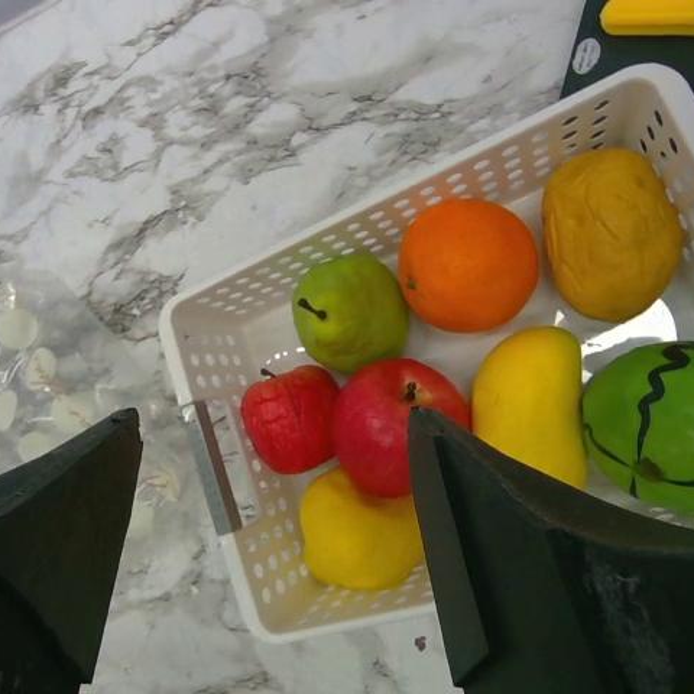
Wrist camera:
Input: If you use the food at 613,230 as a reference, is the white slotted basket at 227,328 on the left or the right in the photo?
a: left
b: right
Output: a
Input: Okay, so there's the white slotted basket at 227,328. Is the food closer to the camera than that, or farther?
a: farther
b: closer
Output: b
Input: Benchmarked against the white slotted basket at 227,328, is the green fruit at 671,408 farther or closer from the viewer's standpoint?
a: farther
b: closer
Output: b
